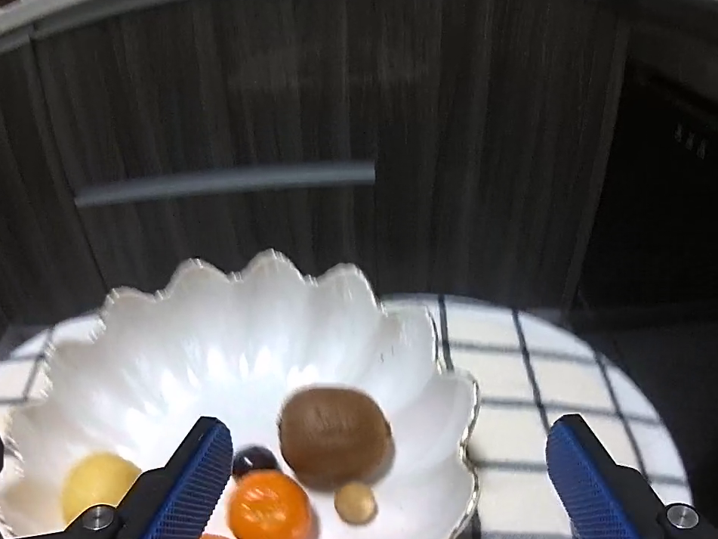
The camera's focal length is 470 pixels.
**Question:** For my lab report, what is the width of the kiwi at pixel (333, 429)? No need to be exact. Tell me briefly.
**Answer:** The kiwi at pixel (333, 429): about 6 centimetres.

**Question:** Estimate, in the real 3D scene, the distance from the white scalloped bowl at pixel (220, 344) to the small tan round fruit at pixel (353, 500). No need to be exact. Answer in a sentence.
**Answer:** They're about 16 centimetres apart.

